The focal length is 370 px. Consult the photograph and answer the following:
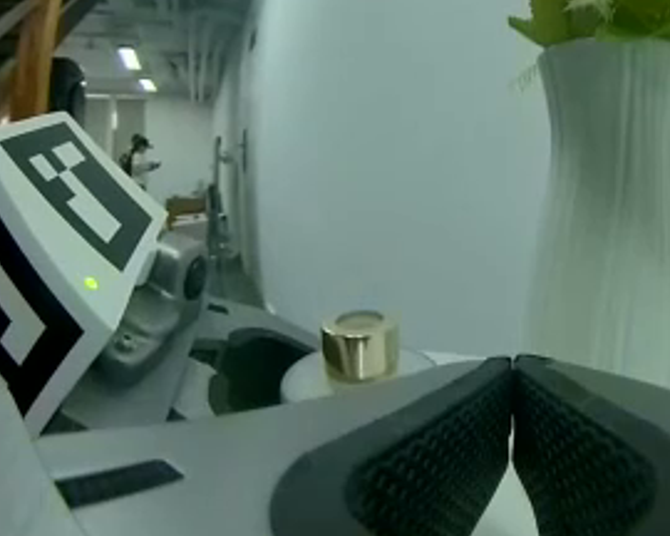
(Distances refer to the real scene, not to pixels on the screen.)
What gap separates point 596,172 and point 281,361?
18.4cm

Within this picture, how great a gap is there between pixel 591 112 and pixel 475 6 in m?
0.475

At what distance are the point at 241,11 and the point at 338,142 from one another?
8.908 ft

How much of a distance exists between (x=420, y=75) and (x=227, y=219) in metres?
2.877

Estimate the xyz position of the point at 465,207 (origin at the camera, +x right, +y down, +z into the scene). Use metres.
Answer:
(0.193, -0.089, 0.553)

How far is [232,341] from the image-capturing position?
0.200 meters

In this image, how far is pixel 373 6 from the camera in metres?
0.755

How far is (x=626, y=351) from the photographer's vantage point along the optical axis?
0.126 metres

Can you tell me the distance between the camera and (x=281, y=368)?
221 millimetres

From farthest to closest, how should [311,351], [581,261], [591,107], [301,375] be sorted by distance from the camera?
1. [311,351]
2. [301,375]
3. [581,261]
4. [591,107]

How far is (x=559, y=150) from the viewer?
133 mm

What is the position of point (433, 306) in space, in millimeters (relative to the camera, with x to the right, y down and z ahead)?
(172, 74, 694)

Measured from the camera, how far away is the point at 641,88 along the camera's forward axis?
0.095 metres

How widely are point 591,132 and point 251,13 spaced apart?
2.881 metres

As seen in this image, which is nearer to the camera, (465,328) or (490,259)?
(490,259)

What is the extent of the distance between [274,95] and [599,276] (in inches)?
69.78

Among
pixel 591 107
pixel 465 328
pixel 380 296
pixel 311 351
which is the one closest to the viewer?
pixel 591 107

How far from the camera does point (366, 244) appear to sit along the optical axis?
0.912 metres

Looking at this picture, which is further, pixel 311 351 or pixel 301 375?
pixel 311 351

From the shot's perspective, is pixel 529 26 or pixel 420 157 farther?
pixel 420 157

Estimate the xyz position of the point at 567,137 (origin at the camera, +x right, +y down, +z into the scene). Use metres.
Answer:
(0.092, -0.052, 0.127)

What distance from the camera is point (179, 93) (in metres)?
4.762

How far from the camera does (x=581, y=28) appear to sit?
0.106 m
